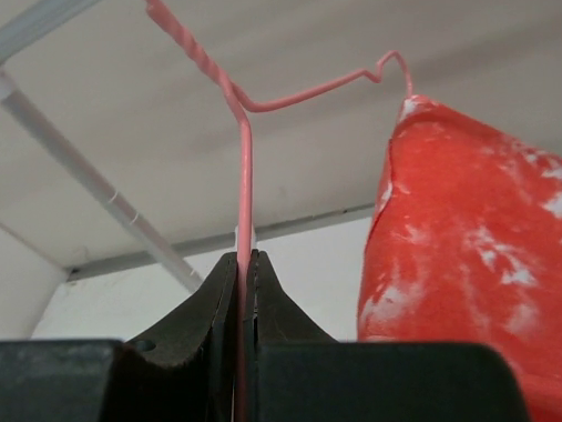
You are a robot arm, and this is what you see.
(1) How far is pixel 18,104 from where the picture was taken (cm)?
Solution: 35.9 centimetres
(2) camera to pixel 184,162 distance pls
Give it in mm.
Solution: 684 millimetres
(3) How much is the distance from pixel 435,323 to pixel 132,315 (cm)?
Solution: 68.3 centimetres
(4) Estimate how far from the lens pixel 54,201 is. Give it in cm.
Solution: 81.8 centimetres
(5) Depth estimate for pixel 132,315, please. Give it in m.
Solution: 0.774 metres
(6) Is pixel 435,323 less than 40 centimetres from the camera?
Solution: yes
